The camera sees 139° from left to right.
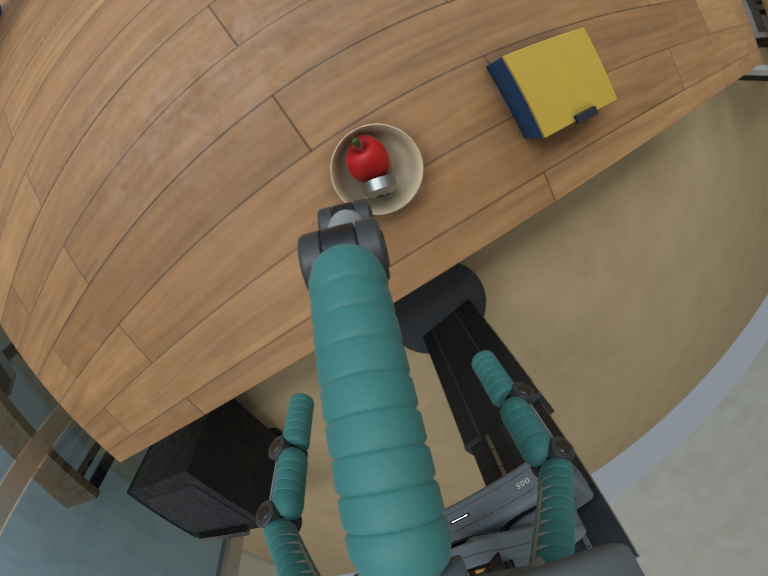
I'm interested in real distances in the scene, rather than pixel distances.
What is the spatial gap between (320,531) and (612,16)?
3.868m

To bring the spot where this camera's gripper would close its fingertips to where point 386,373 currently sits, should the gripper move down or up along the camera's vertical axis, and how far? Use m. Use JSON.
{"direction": "up", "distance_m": 0.017}

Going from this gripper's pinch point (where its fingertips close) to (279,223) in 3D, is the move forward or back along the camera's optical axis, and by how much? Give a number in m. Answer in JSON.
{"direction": "forward", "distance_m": 0.379}

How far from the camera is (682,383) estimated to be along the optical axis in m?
2.327

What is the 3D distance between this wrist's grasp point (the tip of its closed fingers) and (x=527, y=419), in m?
0.088

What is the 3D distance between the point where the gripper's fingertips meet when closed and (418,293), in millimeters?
1103

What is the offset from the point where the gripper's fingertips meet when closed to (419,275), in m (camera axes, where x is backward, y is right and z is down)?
(-0.447, 0.071, -0.054)

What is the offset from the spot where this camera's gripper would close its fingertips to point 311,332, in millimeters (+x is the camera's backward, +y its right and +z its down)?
(-472, -149, 63)

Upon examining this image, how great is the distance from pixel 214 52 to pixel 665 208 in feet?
8.083

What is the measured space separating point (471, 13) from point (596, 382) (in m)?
2.495

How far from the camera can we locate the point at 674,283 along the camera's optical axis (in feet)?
5.727

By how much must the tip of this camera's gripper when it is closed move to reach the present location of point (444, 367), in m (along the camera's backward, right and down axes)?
(-0.930, 0.219, 0.257)

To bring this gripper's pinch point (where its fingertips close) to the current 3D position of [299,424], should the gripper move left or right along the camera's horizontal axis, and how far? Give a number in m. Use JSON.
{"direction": "left", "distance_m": 0.045}

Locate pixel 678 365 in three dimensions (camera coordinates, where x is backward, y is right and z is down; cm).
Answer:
(-216.7, 299.2, 78.7)

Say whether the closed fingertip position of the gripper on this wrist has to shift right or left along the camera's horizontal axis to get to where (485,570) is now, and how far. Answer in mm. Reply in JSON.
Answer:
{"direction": "right", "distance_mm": 138}

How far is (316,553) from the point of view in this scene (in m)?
2.723

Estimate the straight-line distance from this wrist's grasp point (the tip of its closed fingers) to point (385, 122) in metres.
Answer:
0.458

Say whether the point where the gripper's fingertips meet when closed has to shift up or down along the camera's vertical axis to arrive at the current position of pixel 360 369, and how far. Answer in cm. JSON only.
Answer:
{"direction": "up", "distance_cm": 1.7}

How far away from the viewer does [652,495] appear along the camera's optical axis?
2838 millimetres

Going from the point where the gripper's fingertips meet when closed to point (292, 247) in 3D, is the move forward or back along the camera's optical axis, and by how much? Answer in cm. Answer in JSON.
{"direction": "forward", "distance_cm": 39.9}
